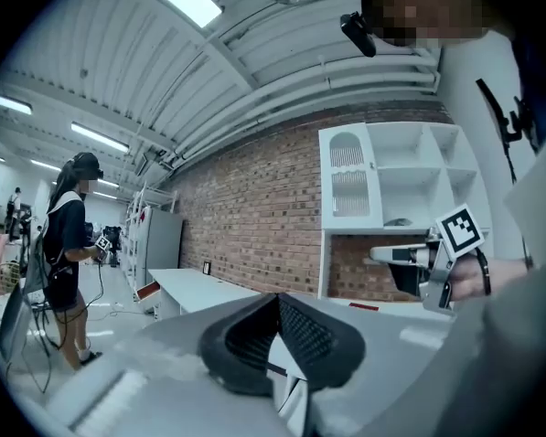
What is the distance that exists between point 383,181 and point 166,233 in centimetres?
248.3

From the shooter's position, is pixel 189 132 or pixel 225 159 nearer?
pixel 225 159

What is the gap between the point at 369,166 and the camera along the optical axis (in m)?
0.61

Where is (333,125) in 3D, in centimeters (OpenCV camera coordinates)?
(56.1, -86.8, 109.8)

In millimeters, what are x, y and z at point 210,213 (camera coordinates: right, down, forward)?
(-802, -68, 1696)

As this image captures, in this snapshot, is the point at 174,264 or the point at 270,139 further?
the point at 174,264

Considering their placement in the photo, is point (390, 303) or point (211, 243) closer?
point (390, 303)

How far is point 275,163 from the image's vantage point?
4.340 ft

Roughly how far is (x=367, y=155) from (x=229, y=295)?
4.308 ft

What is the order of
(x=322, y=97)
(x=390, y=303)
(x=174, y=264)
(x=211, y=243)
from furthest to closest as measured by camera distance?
(x=174, y=264)
(x=211, y=243)
(x=322, y=97)
(x=390, y=303)

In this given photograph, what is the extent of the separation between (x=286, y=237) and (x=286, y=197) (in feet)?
1.12

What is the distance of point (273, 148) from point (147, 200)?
8.818ft

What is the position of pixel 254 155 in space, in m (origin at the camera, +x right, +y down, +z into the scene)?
(-0.207, -0.717, 1.497)

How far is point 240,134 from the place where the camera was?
5.601 feet

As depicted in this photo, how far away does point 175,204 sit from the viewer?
239.8cm

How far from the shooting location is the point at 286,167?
49.22 inches

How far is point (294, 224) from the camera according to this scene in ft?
3.63

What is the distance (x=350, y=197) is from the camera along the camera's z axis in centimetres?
64.9

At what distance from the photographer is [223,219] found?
154.4cm

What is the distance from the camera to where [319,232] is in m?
0.99

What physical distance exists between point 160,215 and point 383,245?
8.217 feet

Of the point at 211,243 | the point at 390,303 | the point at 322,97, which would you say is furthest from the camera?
the point at 211,243

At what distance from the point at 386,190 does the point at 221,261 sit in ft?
5.29
